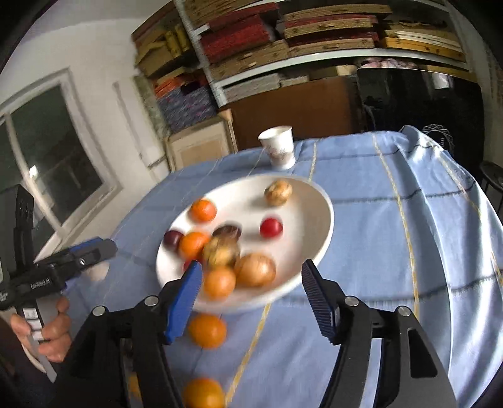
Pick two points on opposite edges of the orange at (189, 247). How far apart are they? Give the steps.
Physical size ≈ 4.4 cm
Edge pixels: (182, 258), (200, 231)
Size in pixels = √((200 − 182)² + (258 − 231)²) = 32 px
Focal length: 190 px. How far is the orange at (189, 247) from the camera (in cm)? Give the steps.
Distance = focal length × physical size ÷ size in pixels = 190 × 4.4 ÷ 32 = 26.1 cm
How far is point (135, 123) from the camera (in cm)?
123.1
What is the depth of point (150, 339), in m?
0.051
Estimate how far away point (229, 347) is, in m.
0.162
